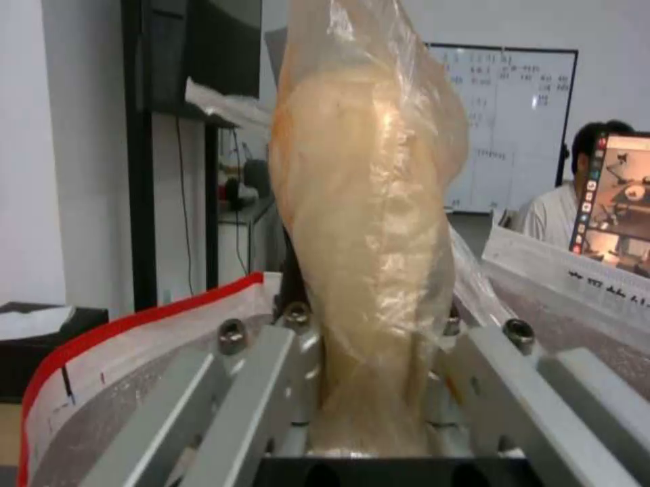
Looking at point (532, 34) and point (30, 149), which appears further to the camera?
point (532, 34)

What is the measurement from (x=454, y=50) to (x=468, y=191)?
2.631ft

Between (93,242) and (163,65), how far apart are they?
347 mm

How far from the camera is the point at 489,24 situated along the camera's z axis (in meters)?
2.425

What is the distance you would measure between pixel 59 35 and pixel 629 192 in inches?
57.67

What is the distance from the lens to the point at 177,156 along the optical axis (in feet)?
3.654

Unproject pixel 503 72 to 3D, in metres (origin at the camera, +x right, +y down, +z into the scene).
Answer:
(1.315, -0.946, 2.446)

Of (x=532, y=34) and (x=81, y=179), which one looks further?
(x=532, y=34)

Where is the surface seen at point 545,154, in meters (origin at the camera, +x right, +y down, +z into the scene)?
(1.717, -0.511, 2.578)

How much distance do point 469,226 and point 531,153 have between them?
24.34 inches

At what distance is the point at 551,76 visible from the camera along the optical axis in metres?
2.455

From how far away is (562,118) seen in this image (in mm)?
2520

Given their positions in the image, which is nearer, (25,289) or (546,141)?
(25,289)

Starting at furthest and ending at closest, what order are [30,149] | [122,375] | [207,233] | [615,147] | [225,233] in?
[225,233], [207,233], [615,147], [30,149], [122,375]

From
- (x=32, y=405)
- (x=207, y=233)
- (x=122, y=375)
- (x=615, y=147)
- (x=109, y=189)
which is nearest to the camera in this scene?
(x=32, y=405)

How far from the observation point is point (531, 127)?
8.313 ft

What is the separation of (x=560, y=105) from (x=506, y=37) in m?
0.578

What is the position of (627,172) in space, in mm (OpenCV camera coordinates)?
(893, -152, 973)

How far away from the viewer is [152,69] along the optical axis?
72.7 centimetres

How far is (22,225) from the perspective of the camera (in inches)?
26.15

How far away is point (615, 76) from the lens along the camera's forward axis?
2.474 meters

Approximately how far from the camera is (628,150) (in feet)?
3.181

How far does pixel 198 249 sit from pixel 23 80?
744 millimetres
